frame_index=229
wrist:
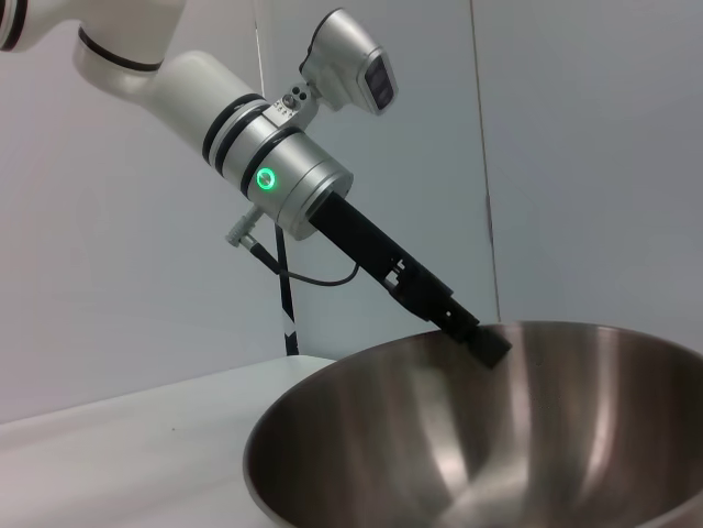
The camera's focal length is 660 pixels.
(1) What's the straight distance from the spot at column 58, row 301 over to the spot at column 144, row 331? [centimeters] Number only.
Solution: 11.5
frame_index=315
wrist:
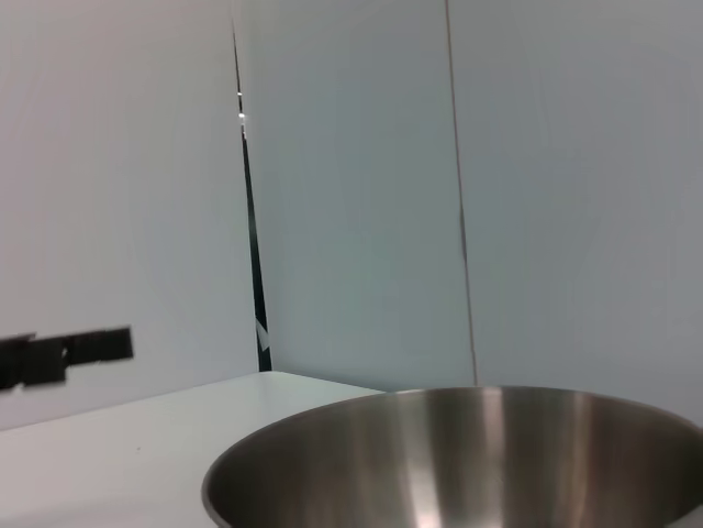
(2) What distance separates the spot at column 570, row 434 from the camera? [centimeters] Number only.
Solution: 39.0
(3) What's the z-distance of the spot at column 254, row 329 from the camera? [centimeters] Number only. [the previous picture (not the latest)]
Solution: 100.2
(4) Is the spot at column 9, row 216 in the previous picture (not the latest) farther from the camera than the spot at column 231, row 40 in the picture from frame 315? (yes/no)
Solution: No.
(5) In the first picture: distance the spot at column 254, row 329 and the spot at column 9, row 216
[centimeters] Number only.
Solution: 36.3
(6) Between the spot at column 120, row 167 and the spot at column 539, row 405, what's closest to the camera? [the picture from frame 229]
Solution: spot at column 539, row 405
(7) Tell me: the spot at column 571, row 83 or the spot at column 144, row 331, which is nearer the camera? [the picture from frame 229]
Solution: spot at column 571, row 83
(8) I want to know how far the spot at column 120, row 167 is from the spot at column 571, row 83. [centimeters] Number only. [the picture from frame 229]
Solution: 57.8
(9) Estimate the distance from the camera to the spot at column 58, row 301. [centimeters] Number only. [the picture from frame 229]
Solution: 84.3
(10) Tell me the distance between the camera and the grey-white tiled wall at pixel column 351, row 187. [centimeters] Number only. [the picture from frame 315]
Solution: 80.7
